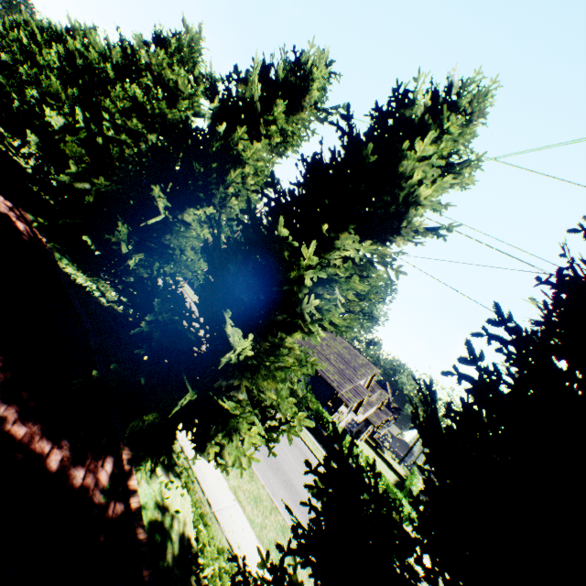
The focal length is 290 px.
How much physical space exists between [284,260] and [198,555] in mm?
5163

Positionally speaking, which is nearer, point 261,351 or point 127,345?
point 261,351

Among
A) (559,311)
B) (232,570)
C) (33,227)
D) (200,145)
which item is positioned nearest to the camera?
(559,311)

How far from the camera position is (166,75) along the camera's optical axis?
51.2 ft

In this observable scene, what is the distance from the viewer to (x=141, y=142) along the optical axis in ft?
42.2

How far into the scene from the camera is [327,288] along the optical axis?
666cm

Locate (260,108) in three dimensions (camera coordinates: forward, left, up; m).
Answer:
(9.03, 1.00, 5.69)

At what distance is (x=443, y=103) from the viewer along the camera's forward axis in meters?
6.76

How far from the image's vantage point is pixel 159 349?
16.4 ft

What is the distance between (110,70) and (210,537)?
25496mm

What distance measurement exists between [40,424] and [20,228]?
5.06 m

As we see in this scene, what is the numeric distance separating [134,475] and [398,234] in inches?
246

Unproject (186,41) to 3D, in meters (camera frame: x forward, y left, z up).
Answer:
(16.17, 5.89, 13.87)

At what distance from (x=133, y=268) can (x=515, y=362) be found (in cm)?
972

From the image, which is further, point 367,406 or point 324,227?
point 367,406

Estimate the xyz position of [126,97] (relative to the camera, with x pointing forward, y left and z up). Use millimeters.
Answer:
(15258, 8654, 10180)

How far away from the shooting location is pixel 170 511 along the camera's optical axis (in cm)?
480

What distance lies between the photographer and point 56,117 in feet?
45.6

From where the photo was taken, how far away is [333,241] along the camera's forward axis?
19.8 ft

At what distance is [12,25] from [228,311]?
8552 cm

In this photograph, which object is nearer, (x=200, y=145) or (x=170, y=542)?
(x=170, y=542)

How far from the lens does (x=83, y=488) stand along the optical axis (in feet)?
12.5

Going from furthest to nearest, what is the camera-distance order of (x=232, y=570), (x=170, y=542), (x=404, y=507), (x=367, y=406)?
1. (x=367, y=406)
2. (x=404, y=507)
3. (x=232, y=570)
4. (x=170, y=542)
